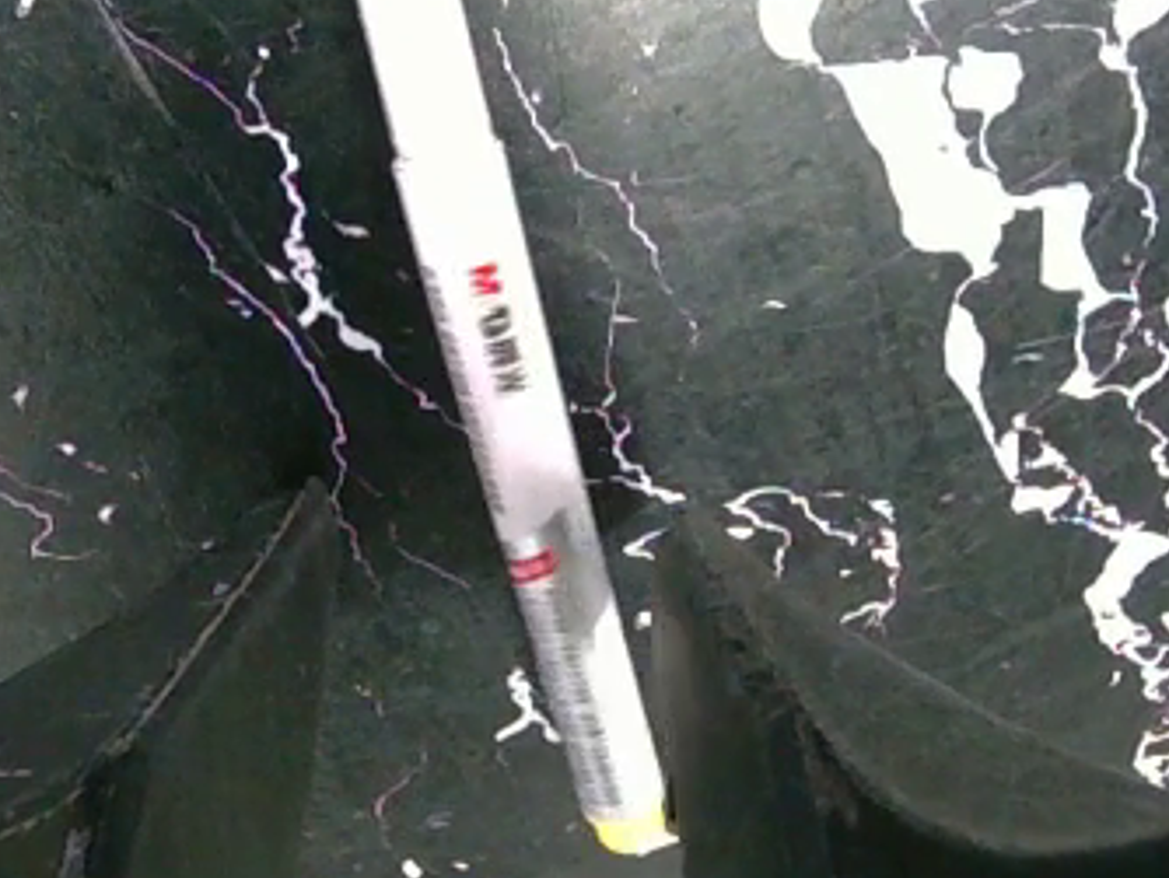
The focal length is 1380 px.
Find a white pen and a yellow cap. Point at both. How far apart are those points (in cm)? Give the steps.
White pen: at (449, 169), depth: about 12.5 cm
Yellow cap: at (638, 834), depth: about 17.3 cm
Difference in the image plane: about 8.1 cm
Depth difference = 17.3 - 12.5 = 4.8 cm
Straight-line distance = sqrt(difference in the image plane^2 + depth difference^2) = sqrt(8.1^2 + 4.8^2) = 9.4 cm
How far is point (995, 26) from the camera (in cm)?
13.4
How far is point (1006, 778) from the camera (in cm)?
7.3
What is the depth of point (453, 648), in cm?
16.4
